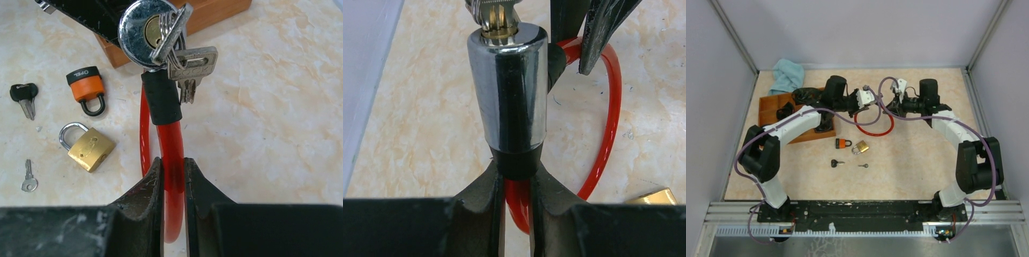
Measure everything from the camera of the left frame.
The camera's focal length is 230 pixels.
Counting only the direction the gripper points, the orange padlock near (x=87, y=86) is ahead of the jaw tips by 180 mm.
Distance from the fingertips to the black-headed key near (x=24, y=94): 297 mm.
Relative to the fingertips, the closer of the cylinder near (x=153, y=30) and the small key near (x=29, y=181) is the cylinder.
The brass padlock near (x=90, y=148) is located 190 mm from the end effector's fingertips.
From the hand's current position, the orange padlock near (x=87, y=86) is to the left.
